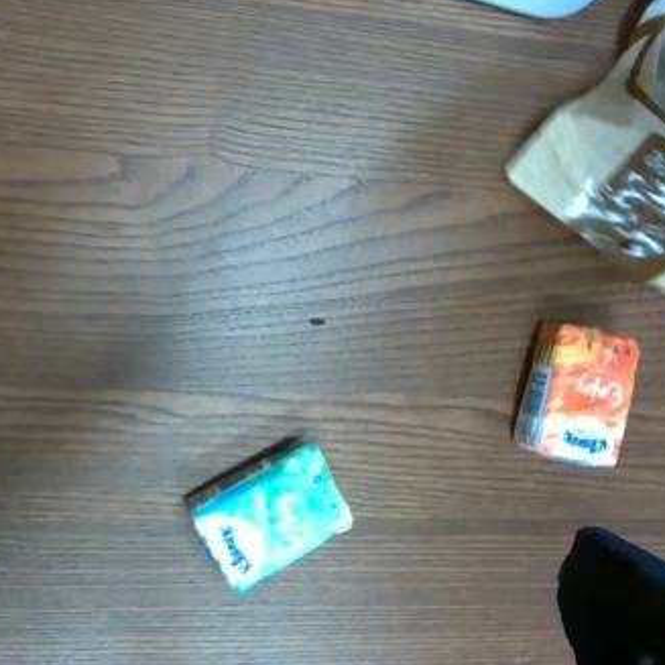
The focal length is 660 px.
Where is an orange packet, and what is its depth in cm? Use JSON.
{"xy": [570, 426], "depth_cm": 36.8}
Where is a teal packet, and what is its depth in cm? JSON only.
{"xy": [271, 511], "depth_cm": 34.1}
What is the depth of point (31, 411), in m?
0.345
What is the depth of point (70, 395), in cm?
34.8
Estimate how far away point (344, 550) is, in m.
0.381
